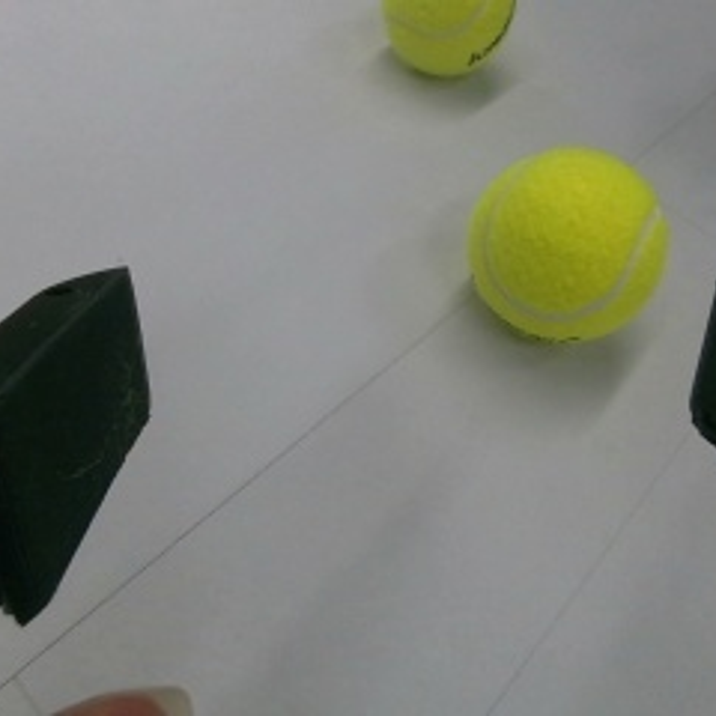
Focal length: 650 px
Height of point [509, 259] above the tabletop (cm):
4.0
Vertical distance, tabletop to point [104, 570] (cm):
0.0
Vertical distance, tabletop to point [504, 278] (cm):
3.4
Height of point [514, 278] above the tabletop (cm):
3.6
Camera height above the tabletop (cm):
17.9
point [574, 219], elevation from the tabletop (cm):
5.7
